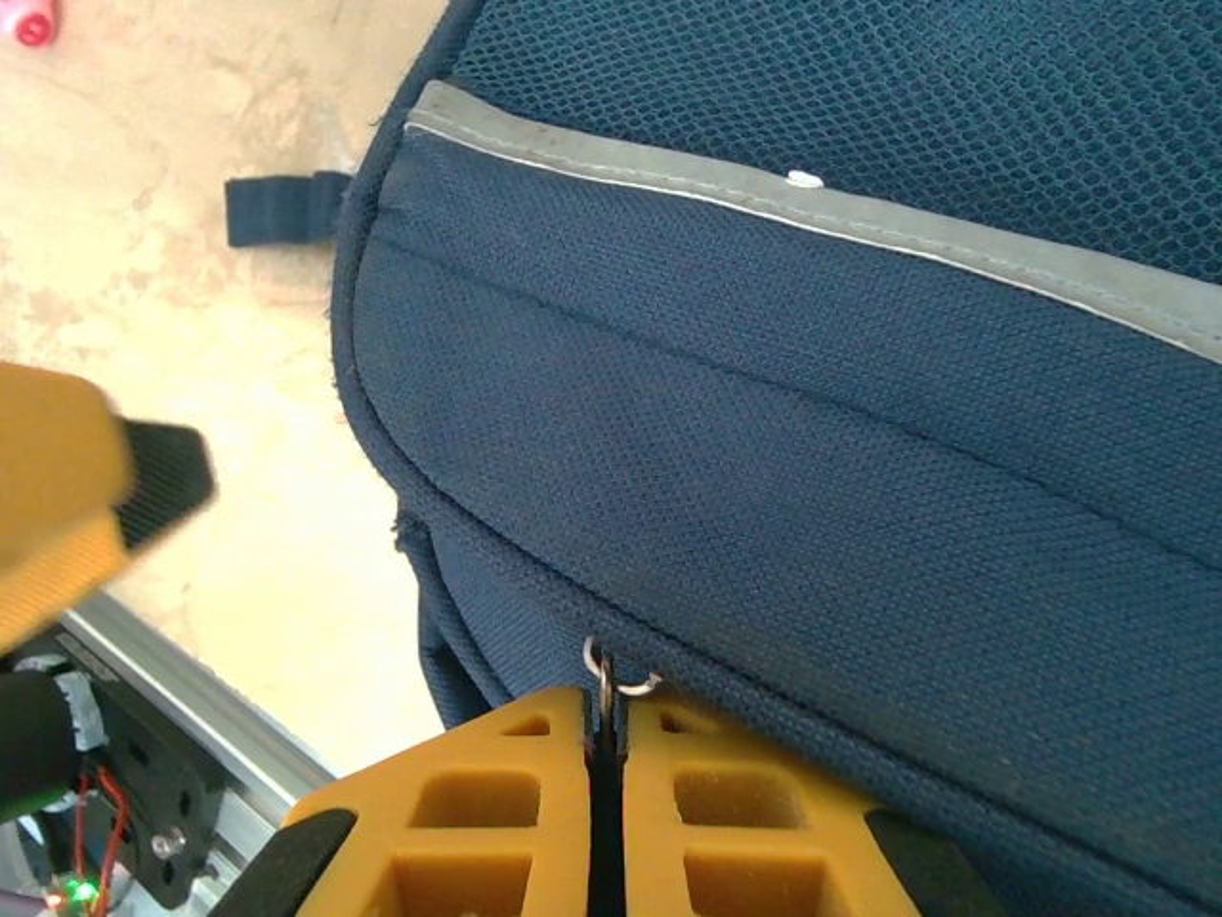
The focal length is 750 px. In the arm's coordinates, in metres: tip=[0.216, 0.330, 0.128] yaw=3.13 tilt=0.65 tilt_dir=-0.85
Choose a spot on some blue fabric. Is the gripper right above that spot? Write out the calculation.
Blue fabric: pixel (1051, 119)
Where the gripper would land: (814, 585)
Error right in the image ≈ 0.048 m
Error up in the image ≈ 0.071 m
Image right, in the arm's axes = (cos(yaw), sin(yaw)) = (cos(3.13), sin(3.13)) = (-1.000, 0.012)
Image up, in the arm's axes = (-sin(yaw), cos(yaw)) = (-0.012, -1.000)
Move = error right × image right + error up × image up = 0.048 × (-1.000, 0.012) + 0.071 × (-0.012, -1.000) = (-0.049, -0.070) m
Target = tip + move = (0.216, 0.330) + (-0.049, -0.070) = (0.167, 0.260) m
Length of the move = √((-0.049)² + (-0.070)²) = 0.085 m
Lined up (within 0.02 m)? 0.085 ≥ 0.02, so no
